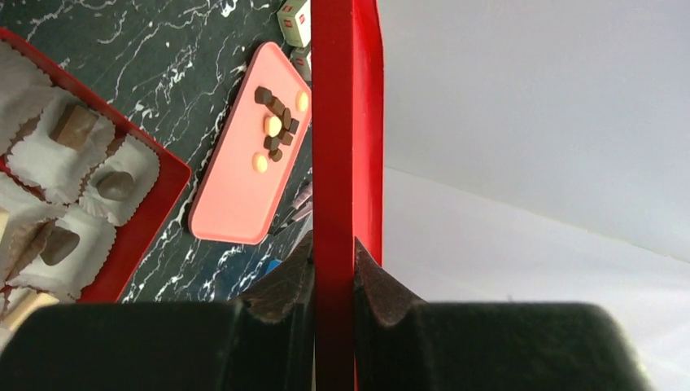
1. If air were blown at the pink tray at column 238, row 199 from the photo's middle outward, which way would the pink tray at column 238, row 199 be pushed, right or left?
Left
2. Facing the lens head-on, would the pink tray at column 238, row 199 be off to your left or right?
Right
